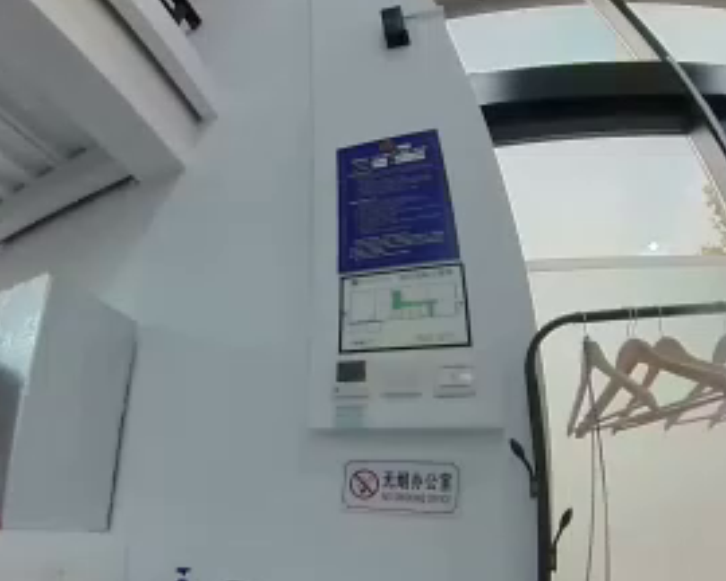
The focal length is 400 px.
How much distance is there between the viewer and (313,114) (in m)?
1.425

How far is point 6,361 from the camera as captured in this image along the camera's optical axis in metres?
0.750

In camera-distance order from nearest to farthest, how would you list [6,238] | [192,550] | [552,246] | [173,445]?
[192,550]
[173,445]
[552,246]
[6,238]

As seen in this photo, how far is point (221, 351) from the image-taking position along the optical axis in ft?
3.519

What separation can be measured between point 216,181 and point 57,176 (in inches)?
38.26

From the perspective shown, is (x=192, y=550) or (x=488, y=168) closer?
(x=192, y=550)

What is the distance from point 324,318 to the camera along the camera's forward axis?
1.019 meters

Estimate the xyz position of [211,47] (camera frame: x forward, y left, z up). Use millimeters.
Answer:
(1956, 699, 1311)

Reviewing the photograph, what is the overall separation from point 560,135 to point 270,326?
1.379m

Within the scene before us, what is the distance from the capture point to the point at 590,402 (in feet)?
2.854

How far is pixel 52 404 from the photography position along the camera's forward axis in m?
0.772

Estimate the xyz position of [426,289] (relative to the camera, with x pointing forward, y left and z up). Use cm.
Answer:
(100.0, -14.9, 0.5)

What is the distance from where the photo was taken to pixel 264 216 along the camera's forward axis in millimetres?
1269

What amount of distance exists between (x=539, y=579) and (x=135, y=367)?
46.51 inches

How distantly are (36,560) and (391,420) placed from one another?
2.849 feet

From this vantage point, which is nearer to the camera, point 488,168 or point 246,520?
point 246,520

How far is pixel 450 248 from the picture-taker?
3.415 ft

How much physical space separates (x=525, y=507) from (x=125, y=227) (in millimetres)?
1589

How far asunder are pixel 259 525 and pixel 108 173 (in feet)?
5.119

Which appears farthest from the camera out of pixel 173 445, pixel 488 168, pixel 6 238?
pixel 6 238

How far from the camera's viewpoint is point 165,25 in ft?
4.402

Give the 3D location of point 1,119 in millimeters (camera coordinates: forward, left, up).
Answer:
(1346, 1516, 886)

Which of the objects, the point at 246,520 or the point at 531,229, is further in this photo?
the point at 531,229
